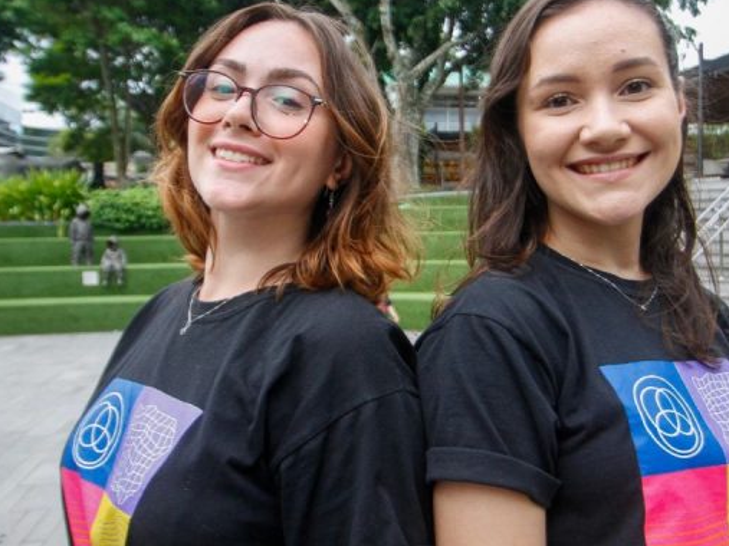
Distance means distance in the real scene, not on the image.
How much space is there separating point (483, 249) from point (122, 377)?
69cm

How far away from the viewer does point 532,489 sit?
96 centimetres

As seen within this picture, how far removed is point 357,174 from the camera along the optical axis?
4.42ft

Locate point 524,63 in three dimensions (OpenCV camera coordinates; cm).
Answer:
(27, -36, 123)

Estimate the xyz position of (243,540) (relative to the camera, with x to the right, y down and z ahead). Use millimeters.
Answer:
(-166, 373, 1047)

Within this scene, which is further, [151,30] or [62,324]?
[151,30]

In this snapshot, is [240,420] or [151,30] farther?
[151,30]

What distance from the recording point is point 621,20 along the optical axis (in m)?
1.18

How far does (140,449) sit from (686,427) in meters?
0.84

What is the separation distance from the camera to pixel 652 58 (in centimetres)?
117

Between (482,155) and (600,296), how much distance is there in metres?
0.37

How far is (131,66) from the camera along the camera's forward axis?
1777 centimetres

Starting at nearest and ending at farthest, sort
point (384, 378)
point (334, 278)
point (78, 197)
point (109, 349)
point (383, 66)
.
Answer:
point (384, 378) → point (334, 278) → point (109, 349) → point (78, 197) → point (383, 66)

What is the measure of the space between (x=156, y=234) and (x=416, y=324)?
20.0 feet

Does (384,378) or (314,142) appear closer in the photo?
(384,378)

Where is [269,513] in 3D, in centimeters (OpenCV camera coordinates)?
(-13, 34, 105)

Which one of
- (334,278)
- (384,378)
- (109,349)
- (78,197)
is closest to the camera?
(384,378)

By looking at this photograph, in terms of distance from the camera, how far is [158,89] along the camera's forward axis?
18.4 metres

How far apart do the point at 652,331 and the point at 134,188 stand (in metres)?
13.5

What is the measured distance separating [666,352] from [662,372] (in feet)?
0.19

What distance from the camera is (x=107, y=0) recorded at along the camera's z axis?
15.9 meters

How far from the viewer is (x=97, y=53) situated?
1742 cm

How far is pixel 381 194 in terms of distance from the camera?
1.36 metres
